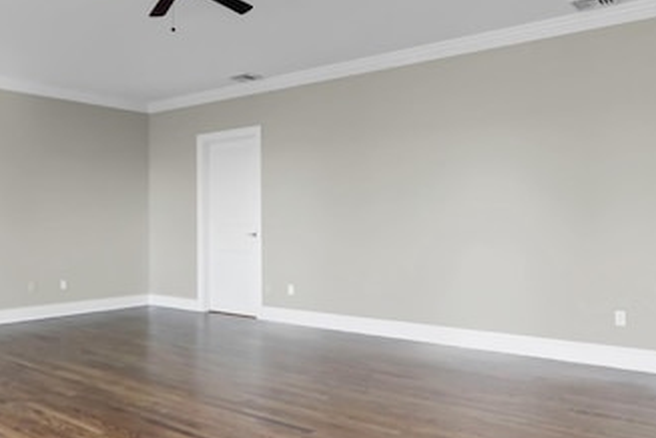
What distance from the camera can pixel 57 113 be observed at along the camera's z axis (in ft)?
21.5

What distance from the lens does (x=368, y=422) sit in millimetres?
3381

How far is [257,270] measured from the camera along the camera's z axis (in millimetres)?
6798

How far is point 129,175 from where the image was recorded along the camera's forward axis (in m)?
7.42

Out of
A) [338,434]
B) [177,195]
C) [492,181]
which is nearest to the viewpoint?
[338,434]

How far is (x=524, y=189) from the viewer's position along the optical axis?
5125mm

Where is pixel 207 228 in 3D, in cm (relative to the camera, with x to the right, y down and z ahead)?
(-150, 11, 723)

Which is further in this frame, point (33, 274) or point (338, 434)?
point (33, 274)

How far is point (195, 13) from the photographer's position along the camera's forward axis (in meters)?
4.36

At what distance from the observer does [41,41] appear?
487 centimetres

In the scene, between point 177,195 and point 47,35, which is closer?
point 47,35

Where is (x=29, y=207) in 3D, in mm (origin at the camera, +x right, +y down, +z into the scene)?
(-3324, -123, 6279)

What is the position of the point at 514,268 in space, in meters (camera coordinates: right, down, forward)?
(1.49, 0.40, 5.15)

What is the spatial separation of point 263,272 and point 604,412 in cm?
381

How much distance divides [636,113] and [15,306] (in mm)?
6047

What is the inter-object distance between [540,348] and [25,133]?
217 inches

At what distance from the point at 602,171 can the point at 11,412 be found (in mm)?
4425

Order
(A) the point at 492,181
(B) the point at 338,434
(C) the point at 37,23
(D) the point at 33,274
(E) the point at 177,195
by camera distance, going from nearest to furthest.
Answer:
(B) the point at 338,434, (C) the point at 37,23, (A) the point at 492,181, (D) the point at 33,274, (E) the point at 177,195

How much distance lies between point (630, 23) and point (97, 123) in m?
5.54

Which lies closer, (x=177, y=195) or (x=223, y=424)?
(x=223, y=424)

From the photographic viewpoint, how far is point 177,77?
6.32 metres

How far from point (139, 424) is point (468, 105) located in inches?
148

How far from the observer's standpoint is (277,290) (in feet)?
21.5
